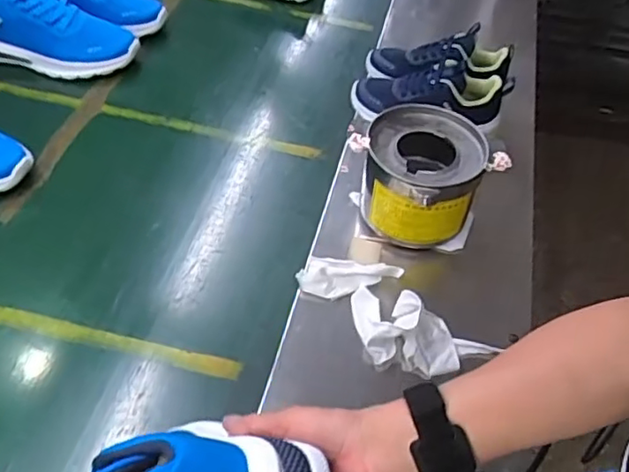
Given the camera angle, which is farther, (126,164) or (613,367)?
(126,164)

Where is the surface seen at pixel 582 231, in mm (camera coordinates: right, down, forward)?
(777, -13, 1690)

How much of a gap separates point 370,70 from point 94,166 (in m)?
0.406

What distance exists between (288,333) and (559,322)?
0.323m

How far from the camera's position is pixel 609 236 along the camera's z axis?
5.462 ft

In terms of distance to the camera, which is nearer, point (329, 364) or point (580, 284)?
point (329, 364)

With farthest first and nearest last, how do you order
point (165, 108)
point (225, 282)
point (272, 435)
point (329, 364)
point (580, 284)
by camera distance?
point (580, 284) > point (165, 108) > point (225, 282) > point (329, 364) > point (272, 435)

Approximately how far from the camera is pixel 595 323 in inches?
15.00

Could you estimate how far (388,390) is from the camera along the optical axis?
634mm

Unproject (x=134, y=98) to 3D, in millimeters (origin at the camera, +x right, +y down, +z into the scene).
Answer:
(-260, -200, 906)

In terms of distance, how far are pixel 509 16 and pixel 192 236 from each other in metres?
0.817

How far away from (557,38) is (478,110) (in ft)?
3.462

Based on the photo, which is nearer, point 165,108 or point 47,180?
point 47,180

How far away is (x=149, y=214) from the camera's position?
0.784m

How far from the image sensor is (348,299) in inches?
26.75

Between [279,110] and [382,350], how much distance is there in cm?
44.0

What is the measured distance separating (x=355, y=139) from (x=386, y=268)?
5.94 inches

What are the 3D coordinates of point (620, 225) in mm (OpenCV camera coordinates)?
(880, -30, 1668)

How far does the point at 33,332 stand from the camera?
661mm

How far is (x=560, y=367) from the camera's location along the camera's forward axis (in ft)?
1.194

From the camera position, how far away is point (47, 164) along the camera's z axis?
0.811m

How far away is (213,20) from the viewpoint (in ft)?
3.553

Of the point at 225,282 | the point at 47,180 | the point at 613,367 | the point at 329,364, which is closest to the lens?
the point at 613,367
